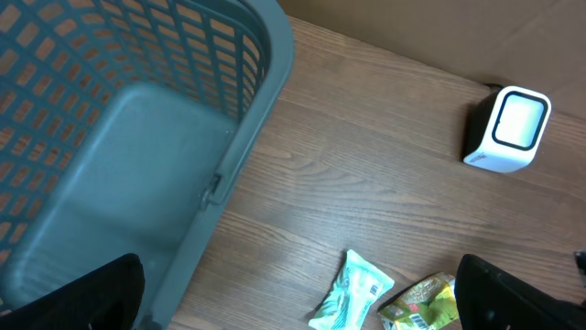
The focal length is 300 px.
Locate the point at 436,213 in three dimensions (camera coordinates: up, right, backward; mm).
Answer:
(-79, 238, -502)

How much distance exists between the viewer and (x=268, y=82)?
0.729 ft

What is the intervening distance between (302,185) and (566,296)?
47.5cm

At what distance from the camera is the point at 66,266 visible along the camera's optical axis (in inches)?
16.94

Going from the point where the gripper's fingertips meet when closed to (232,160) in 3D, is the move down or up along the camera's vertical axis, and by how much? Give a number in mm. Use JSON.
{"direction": "up", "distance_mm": 37}

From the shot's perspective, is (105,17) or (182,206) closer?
(105,17)

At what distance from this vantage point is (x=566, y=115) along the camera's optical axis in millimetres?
562

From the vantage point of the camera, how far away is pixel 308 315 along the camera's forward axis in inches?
17.79

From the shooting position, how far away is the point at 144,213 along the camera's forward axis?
45.5 centimetres

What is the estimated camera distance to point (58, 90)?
1.202ft

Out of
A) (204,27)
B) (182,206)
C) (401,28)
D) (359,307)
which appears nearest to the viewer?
(204,27)

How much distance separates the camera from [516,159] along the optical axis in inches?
18.53

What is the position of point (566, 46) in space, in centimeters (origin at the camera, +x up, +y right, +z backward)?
(17.6, 39.7, -43.2)

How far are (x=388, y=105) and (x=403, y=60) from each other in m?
0.099

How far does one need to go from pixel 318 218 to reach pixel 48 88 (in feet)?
1.309

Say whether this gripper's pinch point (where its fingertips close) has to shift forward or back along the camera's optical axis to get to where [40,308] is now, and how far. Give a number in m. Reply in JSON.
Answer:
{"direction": "back", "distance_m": 0.035}

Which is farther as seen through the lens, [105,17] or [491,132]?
[491,132]

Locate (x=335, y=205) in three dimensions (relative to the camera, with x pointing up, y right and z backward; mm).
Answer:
(-65, 66, -491)

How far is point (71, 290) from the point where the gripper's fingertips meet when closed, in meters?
0.058

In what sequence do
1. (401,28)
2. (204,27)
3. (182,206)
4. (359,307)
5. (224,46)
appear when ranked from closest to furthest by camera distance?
(204,27), (224,46), (359,307), (182,206), (401,28)

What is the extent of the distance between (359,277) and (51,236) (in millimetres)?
460

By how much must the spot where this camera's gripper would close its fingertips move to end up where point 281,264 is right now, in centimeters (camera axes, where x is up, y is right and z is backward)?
(-12.0, -2.1, -37.0)

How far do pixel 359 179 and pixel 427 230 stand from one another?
14.1 centimetres

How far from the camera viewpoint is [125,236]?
44.6 centimetres

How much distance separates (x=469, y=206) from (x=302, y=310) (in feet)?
1.083

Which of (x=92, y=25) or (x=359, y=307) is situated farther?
(x=359, y=307)

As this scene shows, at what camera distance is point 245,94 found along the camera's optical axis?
371mm
